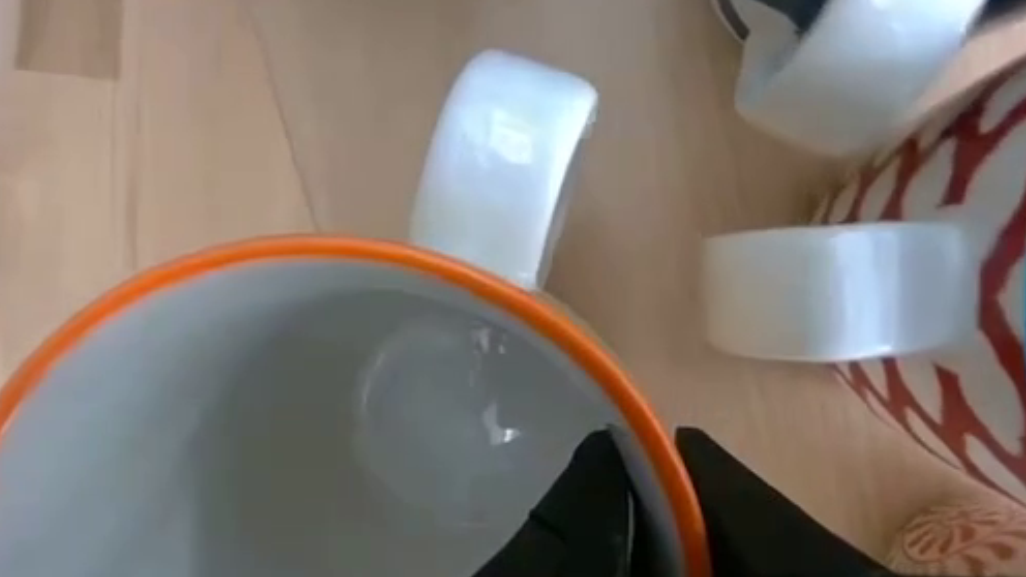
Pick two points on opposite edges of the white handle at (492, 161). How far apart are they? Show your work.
Actual size: about 2.0 cm
Edges: (432, 143), (568, 185)
Size in the image = sqrt((568 - 432)^2 + (185 - 143)^2) = 142 px
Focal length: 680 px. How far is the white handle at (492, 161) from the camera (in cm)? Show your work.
Distance = focal length * actual size / size in the image = 680 * 2.0 / 142 = 9.6 cm
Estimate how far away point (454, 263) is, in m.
0.07
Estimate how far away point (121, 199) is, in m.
0.21
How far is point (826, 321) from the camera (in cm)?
8.9
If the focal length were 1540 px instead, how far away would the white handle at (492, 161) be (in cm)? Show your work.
Distance = focal length * actual size / size in the image = 1540 * 2.0 / 142 = 21.7 cm
